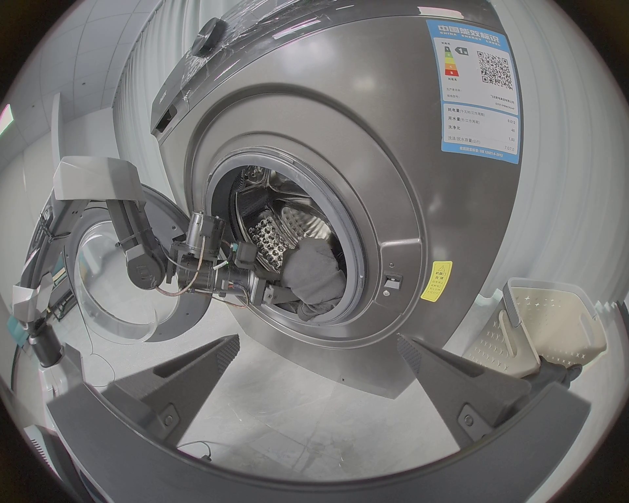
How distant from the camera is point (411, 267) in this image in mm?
165

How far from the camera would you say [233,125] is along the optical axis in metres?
0.176

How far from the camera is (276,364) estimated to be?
537mm

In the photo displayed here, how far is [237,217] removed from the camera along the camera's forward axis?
0.382m

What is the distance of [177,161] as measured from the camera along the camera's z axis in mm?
261

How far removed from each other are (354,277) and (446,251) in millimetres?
108

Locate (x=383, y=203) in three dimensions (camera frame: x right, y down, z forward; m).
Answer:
(0.064, -0.045, 0.150)

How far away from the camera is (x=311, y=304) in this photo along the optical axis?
0.981ft

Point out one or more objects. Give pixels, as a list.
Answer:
- screw (169, 418)

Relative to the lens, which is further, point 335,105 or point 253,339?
point 253,339

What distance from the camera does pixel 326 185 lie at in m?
0.166

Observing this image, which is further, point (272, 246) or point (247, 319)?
point (272, 246)

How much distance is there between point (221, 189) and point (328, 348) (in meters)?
0.387

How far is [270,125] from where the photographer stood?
0.516 feet

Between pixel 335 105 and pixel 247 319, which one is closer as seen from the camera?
pixel 335 105

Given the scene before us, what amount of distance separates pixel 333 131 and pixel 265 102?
3.40 inches

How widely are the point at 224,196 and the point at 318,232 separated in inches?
13.32

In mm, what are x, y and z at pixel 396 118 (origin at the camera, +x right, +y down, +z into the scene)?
(62, -100, 101)
